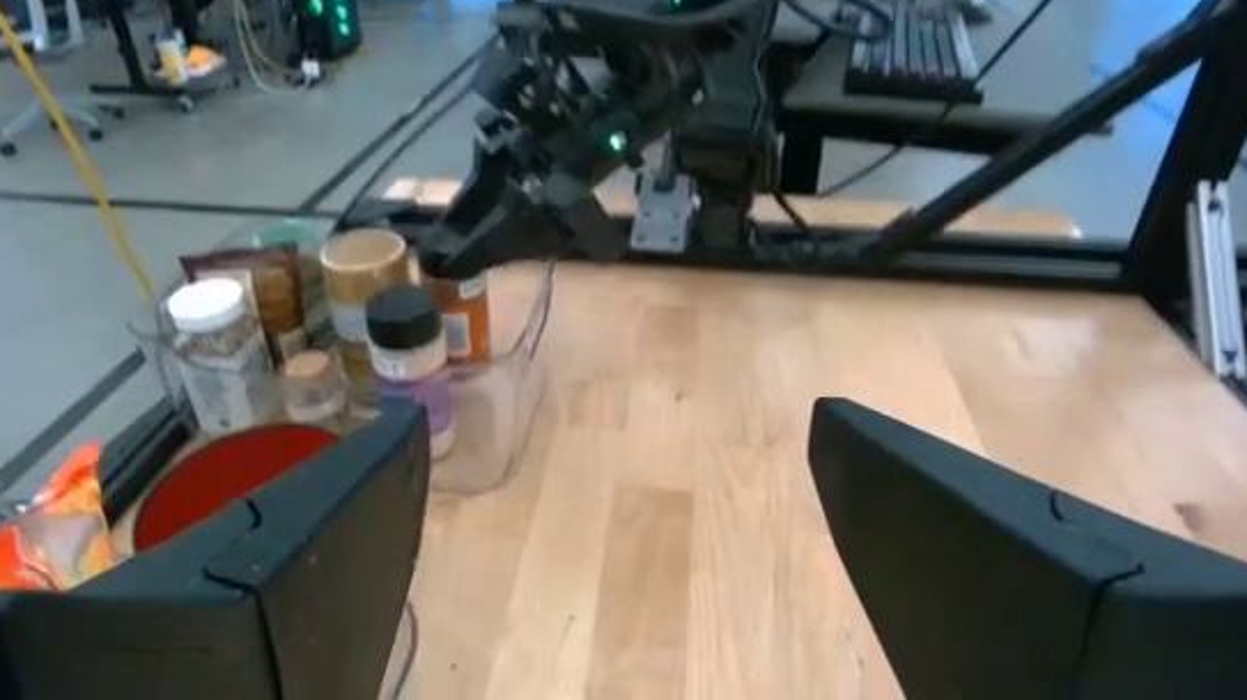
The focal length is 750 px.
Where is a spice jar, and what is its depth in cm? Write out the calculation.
Position in the image: (226, 368)
Edges: (181, 365), (265, 342)
Span in pixels = √((265 − 181)² + (365 − 342)²) = 87 px
True span ≈ 5.3 cm
Depth = focal length × true span ÷ span in pixels = 750 × 5.3 ÷ 87 = 45.7 cm
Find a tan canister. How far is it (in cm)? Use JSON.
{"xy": [363, 253], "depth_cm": 50.2}
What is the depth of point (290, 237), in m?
0.53
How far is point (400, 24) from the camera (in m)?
5.29
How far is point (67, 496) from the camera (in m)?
0.29
